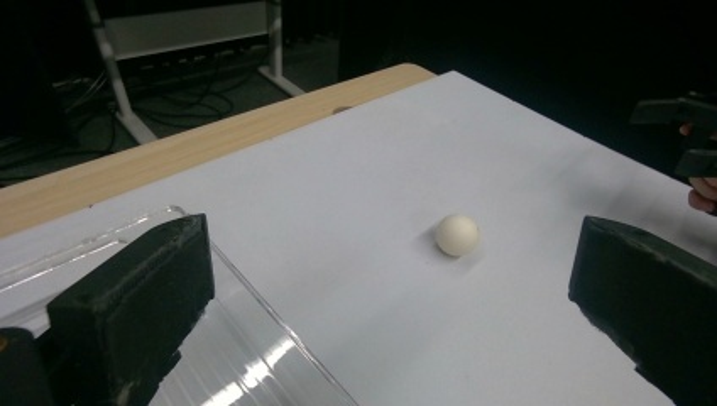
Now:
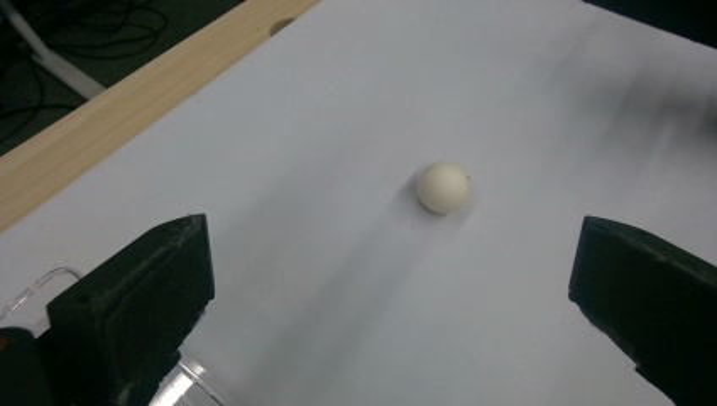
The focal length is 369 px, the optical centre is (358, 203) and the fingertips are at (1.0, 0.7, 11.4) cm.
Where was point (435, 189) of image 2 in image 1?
[450, 233]
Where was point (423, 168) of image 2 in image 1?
[441, 218]
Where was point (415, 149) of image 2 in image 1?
[436, 208]
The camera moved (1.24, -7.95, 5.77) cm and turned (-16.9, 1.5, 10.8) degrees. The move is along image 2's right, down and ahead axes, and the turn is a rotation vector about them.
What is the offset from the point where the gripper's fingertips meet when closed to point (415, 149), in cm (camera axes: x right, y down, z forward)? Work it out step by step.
In image 1: (436, 208)
Lens distortion: small
Without the rotation = (436, 208) rotated by (16.9, -1.5, -10.8) degrees = (418, 82)
Disparity in y = 82 - 149 = -67 px
Pixels from centre = 82 - 203 = -121 px
Depth = (focal length × move down - pixels from centre × move ahead) / disparity = (369 × (-7.95) - (-121) × 5.77) / (-67) = (-2933.55 - (-698.17)) / (-67) = -2235.38 / (-67) = 33.4 cm
Right of the camera = (x - centre x) × depth / focal length = (415 - 358) × 33.4 / 369 = 5.2 cm
Down from the camera = (y - centre y) × depth / focal length = (149 - 203) × 33.4 / 369 = -4.9 cm
From the fingertips = (right, down, depth) - fingertips = (5.2, -4.9, 33.4) - (1.0, 0.7, 11.4) = (4.2, -5.6, 22.0) cm
If I closed now, would that point be between the fingertips? no
